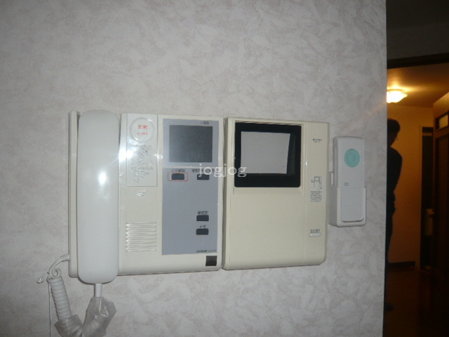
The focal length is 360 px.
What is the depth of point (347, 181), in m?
0.54
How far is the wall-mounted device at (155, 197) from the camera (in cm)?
48.6
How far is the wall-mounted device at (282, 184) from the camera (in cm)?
54.5
